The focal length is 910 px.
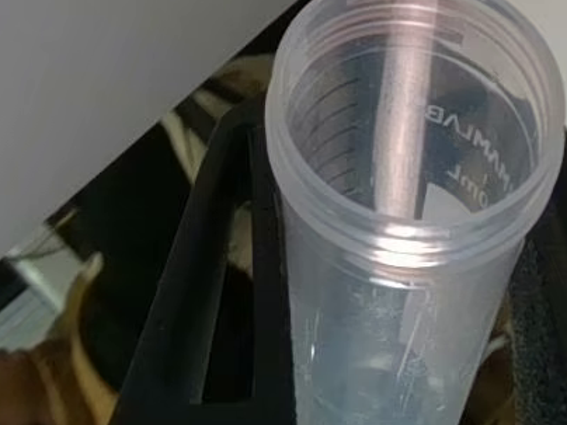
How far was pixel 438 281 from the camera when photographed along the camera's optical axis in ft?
0.333

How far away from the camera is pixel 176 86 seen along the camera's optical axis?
768mm

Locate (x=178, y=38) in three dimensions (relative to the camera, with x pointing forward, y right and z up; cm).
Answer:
(69.7, -8.0, 13.5)

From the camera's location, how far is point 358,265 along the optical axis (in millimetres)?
101

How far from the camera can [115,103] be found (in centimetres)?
69.3

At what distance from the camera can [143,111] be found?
74.8 cm

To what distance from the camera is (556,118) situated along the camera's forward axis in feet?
0.333

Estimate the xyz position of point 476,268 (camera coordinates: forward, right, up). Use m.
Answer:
(0.100, 0.021, -0.006)

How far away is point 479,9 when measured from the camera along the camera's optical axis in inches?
4.35

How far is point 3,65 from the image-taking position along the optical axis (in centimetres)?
52.8

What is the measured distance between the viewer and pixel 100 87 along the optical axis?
0.654 m

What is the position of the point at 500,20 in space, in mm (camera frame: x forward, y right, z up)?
(109, 27, 24)
